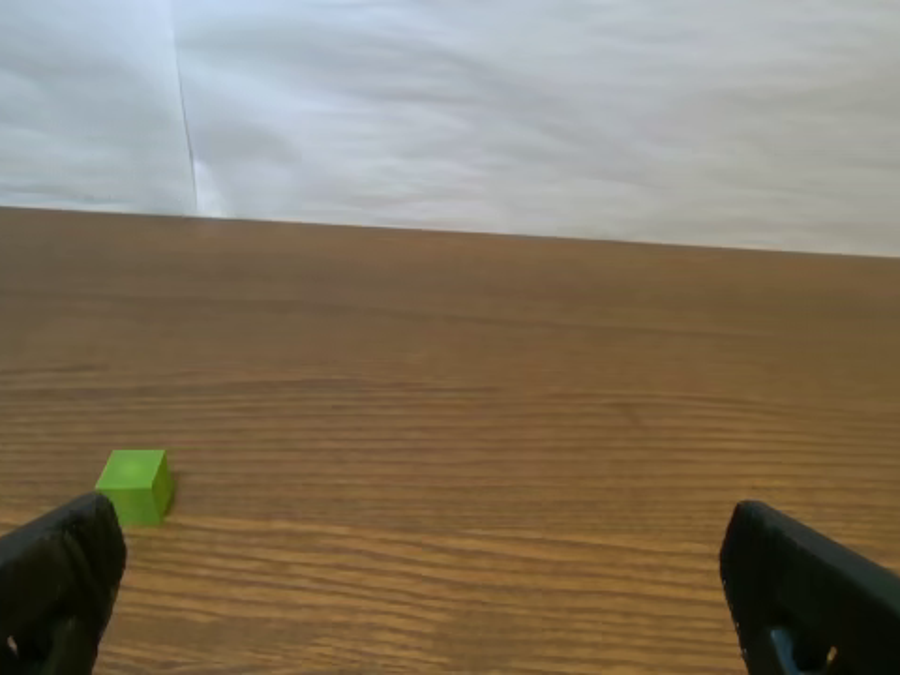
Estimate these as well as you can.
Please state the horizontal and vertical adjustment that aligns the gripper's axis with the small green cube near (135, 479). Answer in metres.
Left by 0.139 m, down by 0.122 m.
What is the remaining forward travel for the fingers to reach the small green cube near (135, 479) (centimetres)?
About 15.1 cm.
